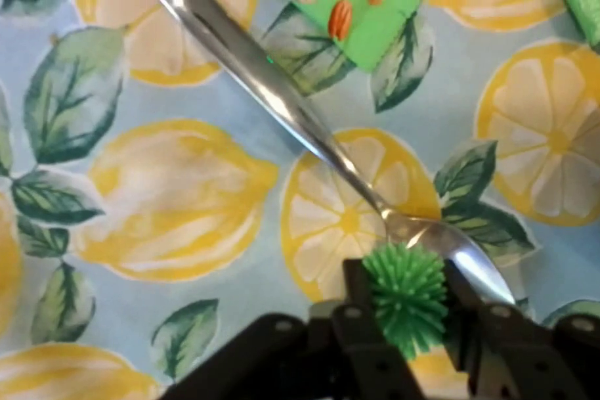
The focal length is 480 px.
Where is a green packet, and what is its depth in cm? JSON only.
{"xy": [599, 23], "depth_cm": 19.0}
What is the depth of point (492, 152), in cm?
21.1
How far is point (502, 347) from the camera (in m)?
0.11
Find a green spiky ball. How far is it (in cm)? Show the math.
Pixel: (404, 268)
Edge pixels: (398, 244), (424, 351)
Size in the image = sqrt((424 - 398)^2 + (351 - 244)^2) = 110 px
True size: about 3.7 cm
Distance = focal length * true size / size in the image = 480 * 3.7 / 110 = 16.1 cm
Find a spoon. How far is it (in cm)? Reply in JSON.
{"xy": [226, 40], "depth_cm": 18.9}
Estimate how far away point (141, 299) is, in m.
0.21
